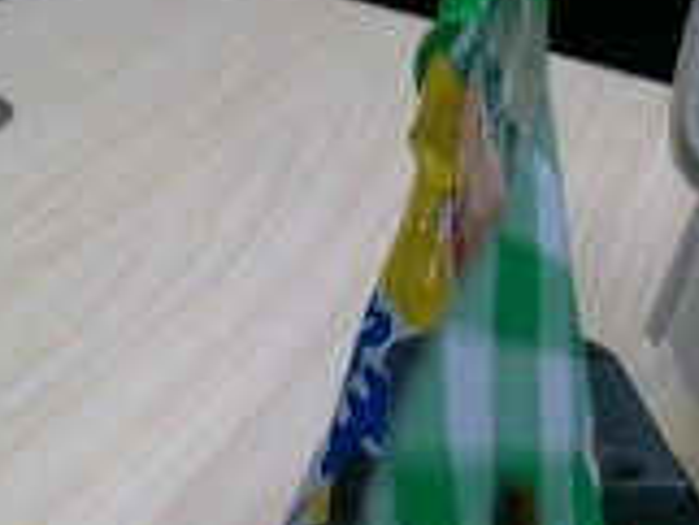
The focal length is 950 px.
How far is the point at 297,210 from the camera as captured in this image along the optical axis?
428mm

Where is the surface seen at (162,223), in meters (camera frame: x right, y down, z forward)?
(-0.079, -0.016, 0.414)

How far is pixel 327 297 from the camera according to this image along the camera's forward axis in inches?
14.95

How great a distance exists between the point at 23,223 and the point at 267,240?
0.101 m

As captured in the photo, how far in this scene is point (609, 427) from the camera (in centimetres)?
9.0

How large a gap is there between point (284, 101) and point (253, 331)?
18.9 centimetres

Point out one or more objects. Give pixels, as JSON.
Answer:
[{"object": "strip", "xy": [492, 522]}]

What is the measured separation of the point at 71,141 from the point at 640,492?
42.5 cm

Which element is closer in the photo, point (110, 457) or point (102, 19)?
point (110, 457)

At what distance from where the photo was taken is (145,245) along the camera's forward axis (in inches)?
15.80

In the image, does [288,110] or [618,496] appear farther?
[288,110]

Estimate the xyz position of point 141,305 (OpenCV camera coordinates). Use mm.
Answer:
(-79, 17, 368)

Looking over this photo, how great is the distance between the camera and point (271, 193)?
0.438m

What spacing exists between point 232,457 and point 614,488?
241mm

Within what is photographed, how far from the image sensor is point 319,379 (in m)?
0.340

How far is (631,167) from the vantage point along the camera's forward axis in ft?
1.573

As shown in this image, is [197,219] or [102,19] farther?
[102,19]

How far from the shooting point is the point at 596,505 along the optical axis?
0.075 m
